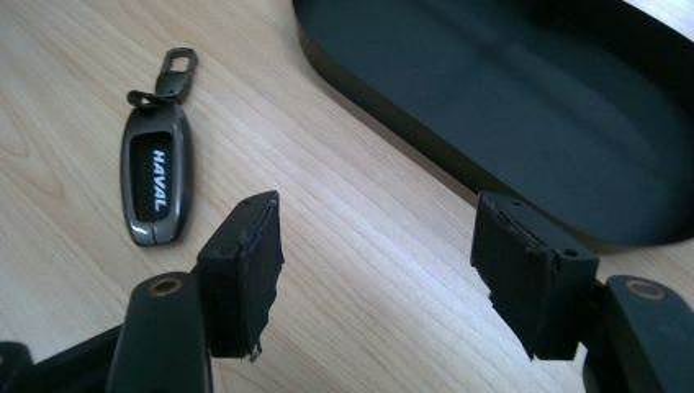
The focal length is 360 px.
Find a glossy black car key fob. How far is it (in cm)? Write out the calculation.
Location: (154, 151)
Edge pixels: (121, 145), (190, 148)
Size in the image = √((190 − 121)² + (148 − 145)²) = 69 px
Real size ≈ 3.9 cm
Depth = focal length × real size / size in the image = 360 × 3.9 / 69 = 20.3 cm
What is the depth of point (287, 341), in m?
0.19
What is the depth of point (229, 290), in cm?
6.8
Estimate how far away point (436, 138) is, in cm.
19.9
